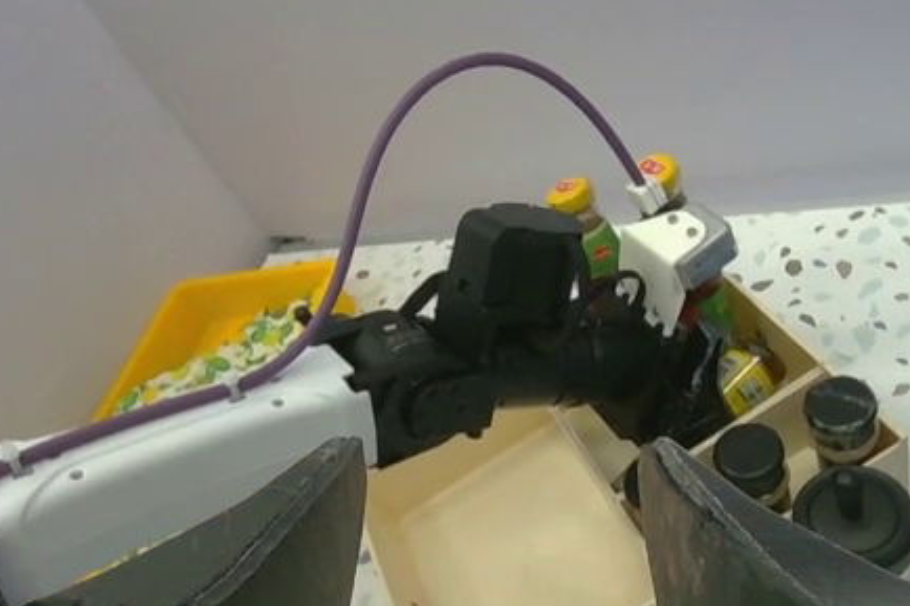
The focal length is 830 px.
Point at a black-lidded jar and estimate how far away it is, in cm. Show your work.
Location: (839, 407)
Opposite edges: (808, 423), (877, 418)
Span in pixels = sqrt((877 - 808)^2 + (423 - 418)^2) = 69 px
True span: about 3.8 cm
Depth = focal length * true span / span in pixels = 830 * 3.8 / 69 = 45.7 cm
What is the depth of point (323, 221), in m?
1.028
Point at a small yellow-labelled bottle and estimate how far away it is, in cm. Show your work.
Location: (569, 198)
Opposite edges: (561, 180), (615, 268)
Span in pixels = sqrt((615 - 561)^2 + (268 - 180)^2) = 103 px
True span: about 6.2 cm
Depth = focal length * true span / span in pixels = 830 * 6.2 / 103 = 50.0 cm
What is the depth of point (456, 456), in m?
0.688
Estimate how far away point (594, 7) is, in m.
0.683
